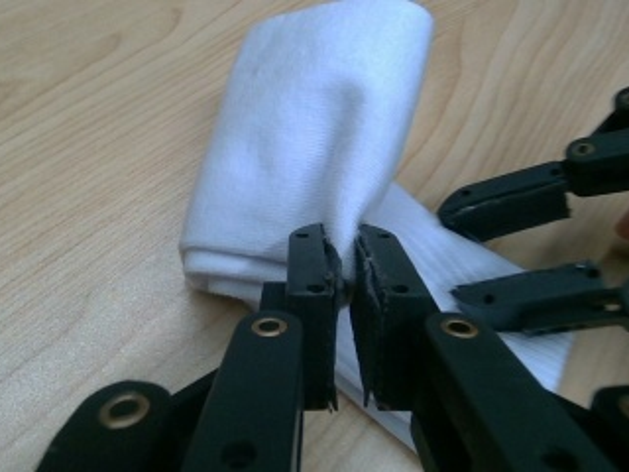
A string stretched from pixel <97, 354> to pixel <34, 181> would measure 6.6 centimetres.
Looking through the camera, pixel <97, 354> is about 11.8 centimetres away.
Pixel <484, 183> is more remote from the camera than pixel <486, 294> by 2.1 centimetres.
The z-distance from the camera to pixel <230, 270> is 10.4 centimetres.
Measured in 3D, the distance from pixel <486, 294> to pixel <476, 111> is 11.3 centimetres.
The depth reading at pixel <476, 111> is 20.6 centimetres.
